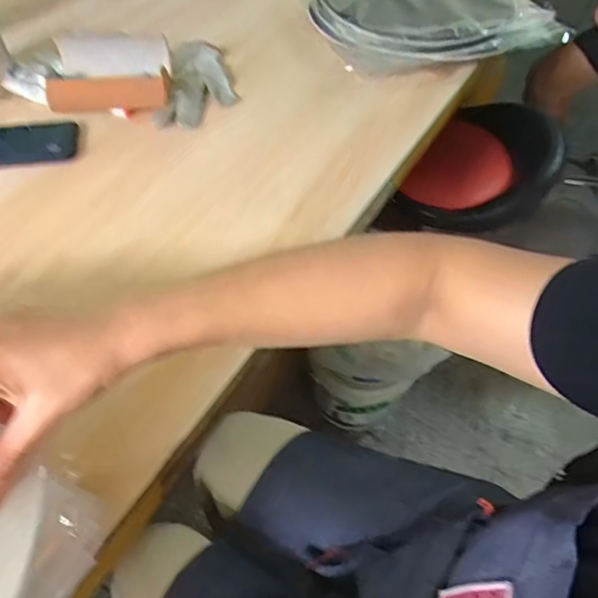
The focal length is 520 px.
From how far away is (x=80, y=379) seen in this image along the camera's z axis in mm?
294

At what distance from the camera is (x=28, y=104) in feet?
2.29

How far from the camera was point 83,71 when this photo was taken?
745 mm

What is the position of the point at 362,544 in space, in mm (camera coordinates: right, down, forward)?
(64, 248, 530)

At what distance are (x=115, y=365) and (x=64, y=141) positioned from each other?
1.507ft

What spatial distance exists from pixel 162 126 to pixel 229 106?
10.0 centimetres

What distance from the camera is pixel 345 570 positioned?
0.51 metres

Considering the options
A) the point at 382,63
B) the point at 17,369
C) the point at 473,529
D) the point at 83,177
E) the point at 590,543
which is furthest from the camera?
the point at 382,63

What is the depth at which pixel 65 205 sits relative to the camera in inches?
24.56

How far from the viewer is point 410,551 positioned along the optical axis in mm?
494

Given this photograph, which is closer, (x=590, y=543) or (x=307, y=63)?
(x=590, y=543)

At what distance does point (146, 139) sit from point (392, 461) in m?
0.51

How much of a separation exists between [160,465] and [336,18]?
687 mm

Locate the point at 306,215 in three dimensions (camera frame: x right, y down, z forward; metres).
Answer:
(0.010, -0.117, 0.741)

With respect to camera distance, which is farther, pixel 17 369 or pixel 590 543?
pixel 17 369

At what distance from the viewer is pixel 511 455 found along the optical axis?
1257 millimetres

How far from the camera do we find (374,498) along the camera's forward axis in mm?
543

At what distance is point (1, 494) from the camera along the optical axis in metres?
0.29

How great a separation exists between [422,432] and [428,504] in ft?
2.61

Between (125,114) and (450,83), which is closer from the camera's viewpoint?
(125,114)

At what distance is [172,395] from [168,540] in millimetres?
251

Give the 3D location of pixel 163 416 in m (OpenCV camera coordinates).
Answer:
(-0.109, 0.094, 0.421)

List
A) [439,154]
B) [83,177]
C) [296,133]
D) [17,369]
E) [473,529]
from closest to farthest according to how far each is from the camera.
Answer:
[17,369] → [473,529] → [83,177] → [296,133] → [439,154]
